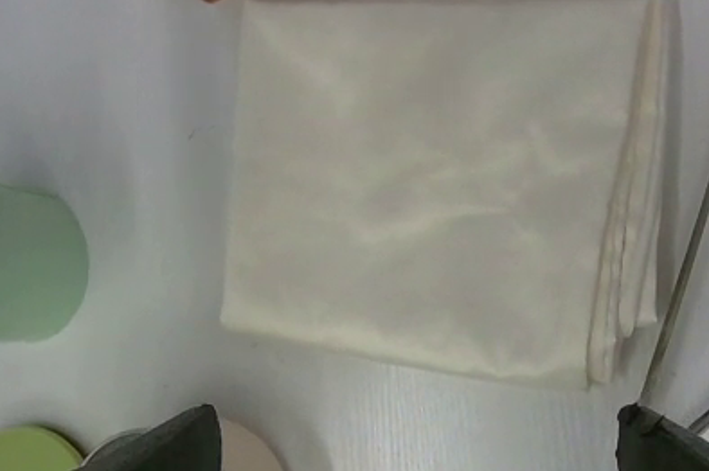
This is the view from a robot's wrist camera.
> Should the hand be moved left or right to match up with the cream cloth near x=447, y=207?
Looks like right.
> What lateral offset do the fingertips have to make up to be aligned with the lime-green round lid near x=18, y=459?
Roughly 270 mm to the left for the lime-green round lid near x=18, y=459.
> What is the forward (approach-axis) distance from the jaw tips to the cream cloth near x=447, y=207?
About 201 mm along the axis.
